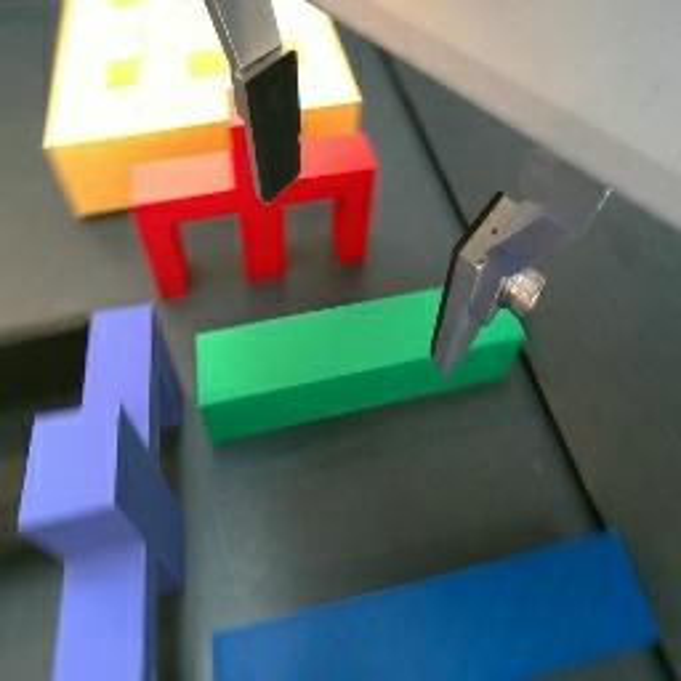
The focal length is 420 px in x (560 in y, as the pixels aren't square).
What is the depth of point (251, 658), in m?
0.174
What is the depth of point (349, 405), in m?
0.264
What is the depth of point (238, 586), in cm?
22.0
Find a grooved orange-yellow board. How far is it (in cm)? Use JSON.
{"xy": [136, 81], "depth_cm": 32.5}
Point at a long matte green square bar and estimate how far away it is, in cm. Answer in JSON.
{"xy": [262, 376], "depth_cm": 23.5}
